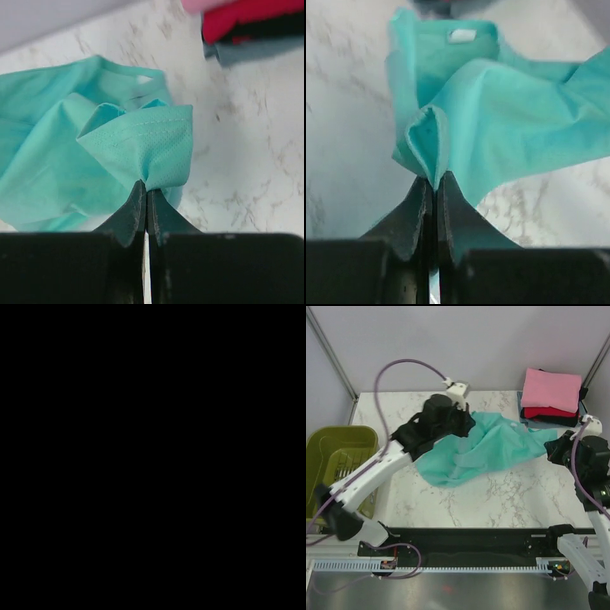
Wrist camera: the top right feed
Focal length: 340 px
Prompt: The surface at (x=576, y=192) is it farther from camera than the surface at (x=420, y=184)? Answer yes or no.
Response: yes

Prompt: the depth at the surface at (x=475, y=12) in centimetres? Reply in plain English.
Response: I'd say 57.4 cm.

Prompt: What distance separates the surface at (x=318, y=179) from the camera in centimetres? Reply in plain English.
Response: The camera is 43.2 cm from the surface at (x=318, y=179).

